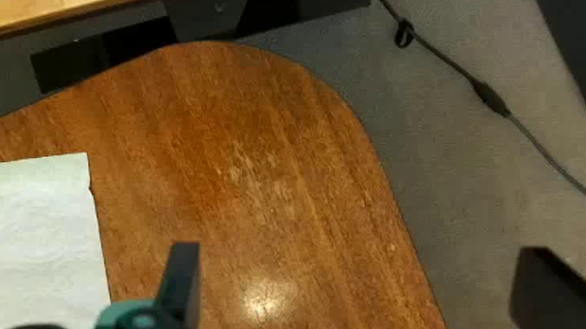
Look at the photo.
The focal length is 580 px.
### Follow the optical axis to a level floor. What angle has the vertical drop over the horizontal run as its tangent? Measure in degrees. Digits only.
80

